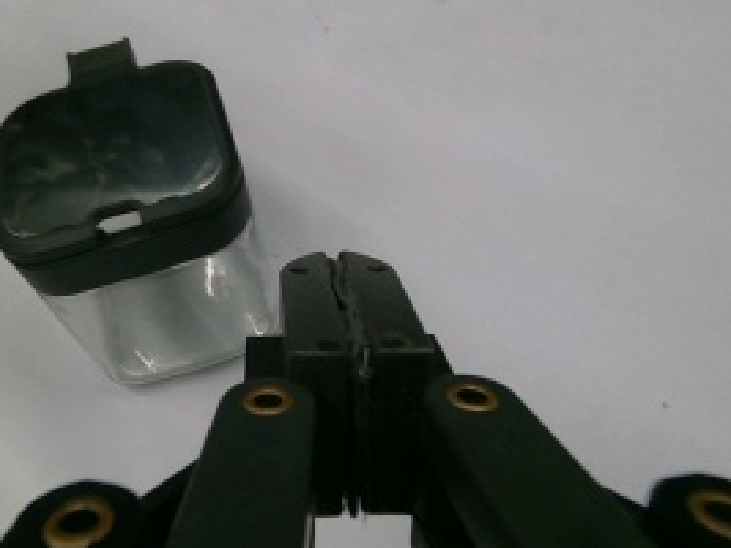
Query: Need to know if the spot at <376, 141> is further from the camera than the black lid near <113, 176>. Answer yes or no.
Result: yes
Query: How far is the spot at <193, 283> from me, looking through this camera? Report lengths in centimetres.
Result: Around 17.8 centimetres.
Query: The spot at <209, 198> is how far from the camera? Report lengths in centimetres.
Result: Approximately 15.8 centimetres.
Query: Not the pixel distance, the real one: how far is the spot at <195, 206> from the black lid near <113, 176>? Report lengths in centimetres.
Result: I get 2.8 centimetres.
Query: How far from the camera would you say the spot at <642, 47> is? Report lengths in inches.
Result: Estimated at 13.0 inches.
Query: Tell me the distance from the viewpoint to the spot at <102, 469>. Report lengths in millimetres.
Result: 200 millimetres or so.
